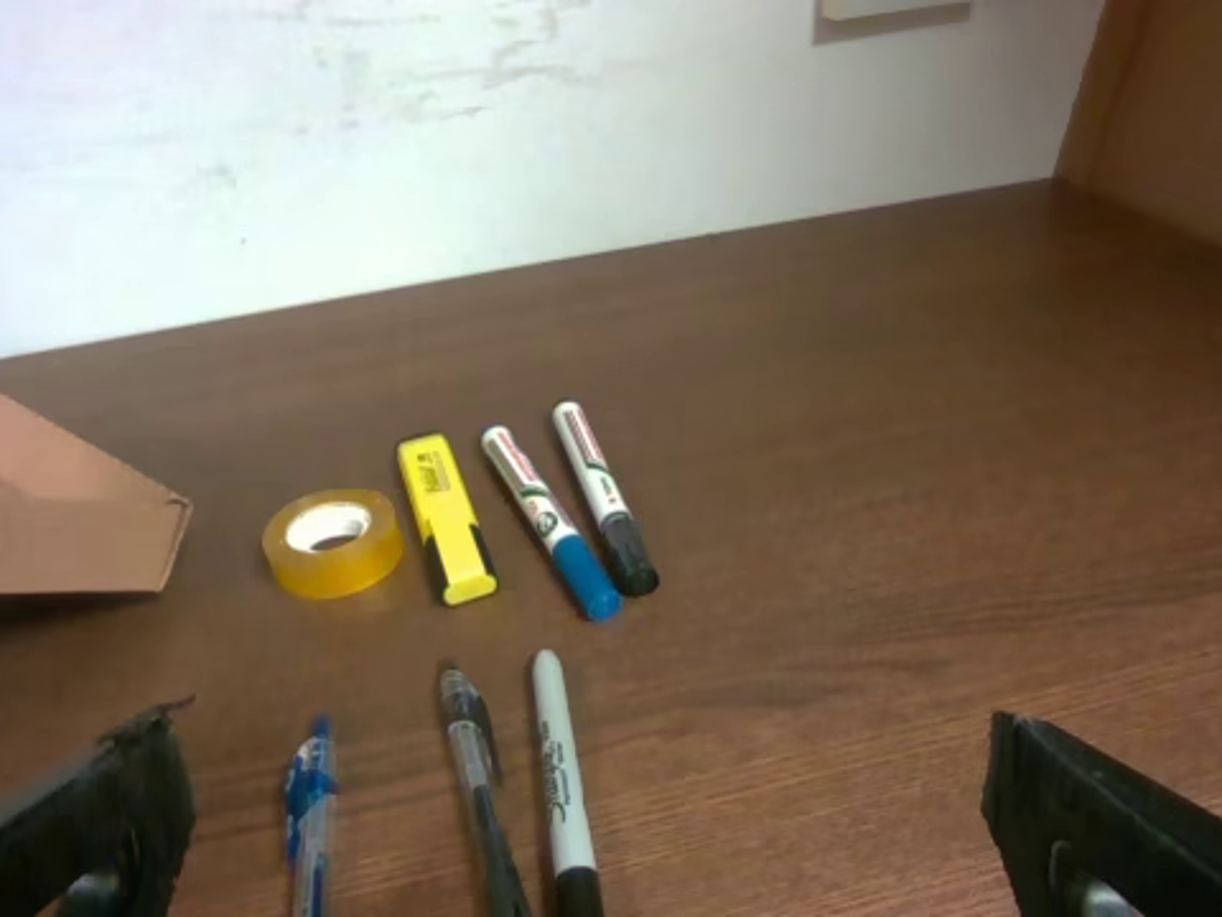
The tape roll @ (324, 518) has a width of 0.056m.
